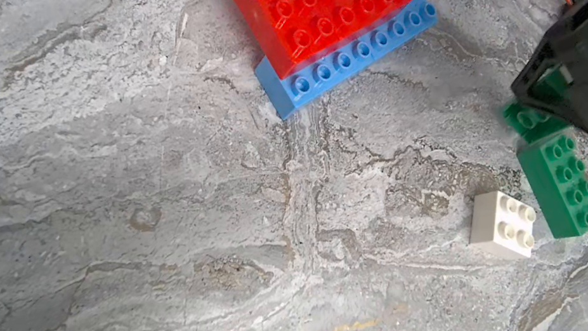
the green brick at pixel x=554, y=169 depth value (cm):
29
the green brick at pixel x=554, y=169 measured width (cm):
4
